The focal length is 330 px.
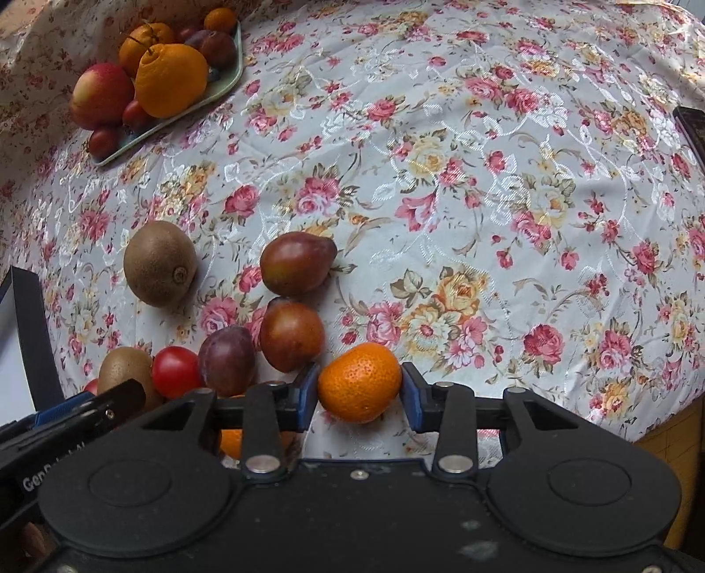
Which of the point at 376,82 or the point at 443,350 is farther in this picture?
the point at 376,82

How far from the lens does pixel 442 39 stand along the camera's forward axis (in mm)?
217

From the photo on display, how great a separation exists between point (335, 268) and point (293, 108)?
131 mm

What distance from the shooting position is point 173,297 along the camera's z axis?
17.6 cm

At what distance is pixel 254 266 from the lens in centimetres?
19.4

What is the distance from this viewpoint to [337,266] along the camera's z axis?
0.616ft

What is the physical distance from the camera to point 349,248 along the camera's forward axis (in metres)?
0.189

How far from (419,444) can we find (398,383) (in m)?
0.054

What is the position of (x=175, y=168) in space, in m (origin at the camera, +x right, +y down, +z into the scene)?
(-0.149, -0.097, 0.220)

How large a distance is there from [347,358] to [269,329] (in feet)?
0.173

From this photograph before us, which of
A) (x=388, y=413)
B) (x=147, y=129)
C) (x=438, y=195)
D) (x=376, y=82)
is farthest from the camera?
(x=147, y=129)

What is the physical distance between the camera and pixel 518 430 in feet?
0.214

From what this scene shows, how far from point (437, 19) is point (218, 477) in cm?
35.1

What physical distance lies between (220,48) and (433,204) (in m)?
0.232

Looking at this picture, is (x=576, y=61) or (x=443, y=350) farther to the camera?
(x=576, y=61)

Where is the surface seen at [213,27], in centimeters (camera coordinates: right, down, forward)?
(-14.8, -26.2, 22.6)

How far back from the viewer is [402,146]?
19.8cm

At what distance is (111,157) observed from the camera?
0.228 m

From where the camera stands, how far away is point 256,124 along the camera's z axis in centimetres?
21.6

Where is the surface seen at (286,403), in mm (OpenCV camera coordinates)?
(-23, 34, 93)

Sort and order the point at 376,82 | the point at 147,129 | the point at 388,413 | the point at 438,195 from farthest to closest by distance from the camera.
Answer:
the point at 147,129
the point at 376,82
the point at 438,195
the point at 388,413

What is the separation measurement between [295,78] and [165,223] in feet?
0.485
